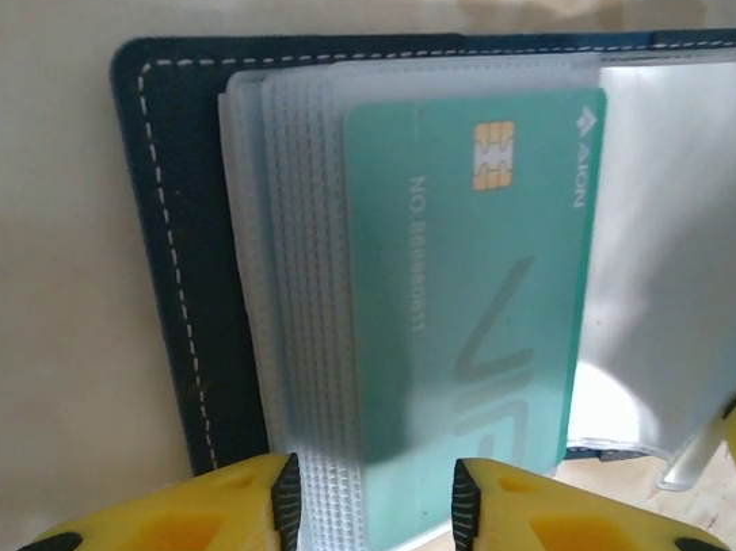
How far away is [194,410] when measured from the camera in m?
0.089

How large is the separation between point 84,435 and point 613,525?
7.9 centimetres

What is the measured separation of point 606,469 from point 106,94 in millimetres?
172

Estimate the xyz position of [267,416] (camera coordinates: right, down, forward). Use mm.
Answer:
(-18, 25, 93)

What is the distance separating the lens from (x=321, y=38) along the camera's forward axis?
0.271 ft

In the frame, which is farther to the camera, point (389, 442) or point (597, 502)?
point (389, 442)

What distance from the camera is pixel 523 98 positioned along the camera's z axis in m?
0.089

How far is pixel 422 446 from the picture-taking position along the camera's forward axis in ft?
0.331

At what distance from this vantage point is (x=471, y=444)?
10.8cm

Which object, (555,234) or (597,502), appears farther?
(555,234)

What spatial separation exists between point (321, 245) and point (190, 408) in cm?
3.6

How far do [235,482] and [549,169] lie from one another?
0.074 metres

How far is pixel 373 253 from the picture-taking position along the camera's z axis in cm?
8.2

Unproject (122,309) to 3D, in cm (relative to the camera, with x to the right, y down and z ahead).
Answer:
(-3.8, 0.5, 8.2)

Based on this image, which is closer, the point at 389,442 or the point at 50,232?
the point at 50,232

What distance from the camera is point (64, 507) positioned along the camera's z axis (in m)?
0.087

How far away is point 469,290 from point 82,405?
2.62 inches

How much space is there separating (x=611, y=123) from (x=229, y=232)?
0.086 metres

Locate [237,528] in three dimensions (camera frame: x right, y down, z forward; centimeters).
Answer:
(-1.6, 3.1, 6.5)

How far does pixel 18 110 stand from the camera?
0.227ft

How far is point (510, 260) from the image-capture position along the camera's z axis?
0.320 ft
